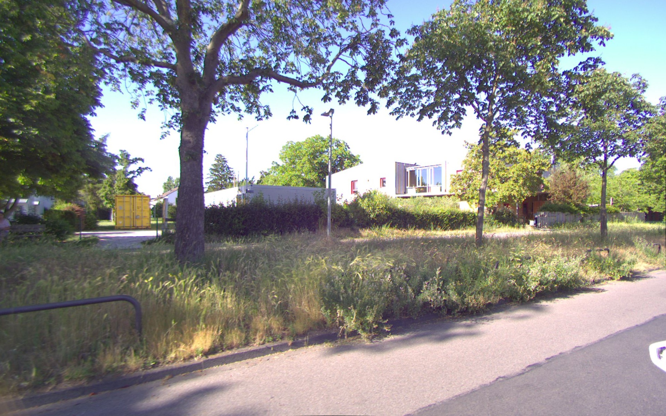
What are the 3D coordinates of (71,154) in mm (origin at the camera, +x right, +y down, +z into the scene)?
(-8925, -1828, 11533)

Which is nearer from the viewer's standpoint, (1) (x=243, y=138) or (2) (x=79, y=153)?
(2) (x=79, y=153)

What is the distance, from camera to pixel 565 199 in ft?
108

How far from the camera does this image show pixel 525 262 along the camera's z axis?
22.1 ft

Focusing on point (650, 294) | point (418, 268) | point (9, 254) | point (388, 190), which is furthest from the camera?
point (388, 190)

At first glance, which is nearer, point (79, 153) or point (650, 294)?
point (650, 294)

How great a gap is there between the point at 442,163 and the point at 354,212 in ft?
81.9

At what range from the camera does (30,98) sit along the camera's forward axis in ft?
31.6

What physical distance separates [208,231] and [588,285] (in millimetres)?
13339

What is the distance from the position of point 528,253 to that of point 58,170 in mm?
15671

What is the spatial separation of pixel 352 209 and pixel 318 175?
4934 cm

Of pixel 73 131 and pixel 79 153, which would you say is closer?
pixel 73 131

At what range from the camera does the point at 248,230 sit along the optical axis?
15.8 meters

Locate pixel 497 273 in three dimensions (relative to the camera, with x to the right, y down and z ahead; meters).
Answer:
(2.98, 1.10, 6.26)

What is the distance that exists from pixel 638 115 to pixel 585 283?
438 inches

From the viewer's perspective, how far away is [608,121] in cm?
1348

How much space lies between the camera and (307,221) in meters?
17.5

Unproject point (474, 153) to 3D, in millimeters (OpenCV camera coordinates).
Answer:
(11104, -4389, 27391)

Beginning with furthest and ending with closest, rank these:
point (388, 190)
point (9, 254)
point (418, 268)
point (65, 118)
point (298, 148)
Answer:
point (298, 148)
point (388, 190)
point (65, 118)
point (9, 254)
point (418, 268)

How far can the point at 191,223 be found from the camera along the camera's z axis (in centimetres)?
618

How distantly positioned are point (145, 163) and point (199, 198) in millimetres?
49206

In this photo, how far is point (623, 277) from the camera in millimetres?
8619

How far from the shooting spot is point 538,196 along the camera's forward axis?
137ft
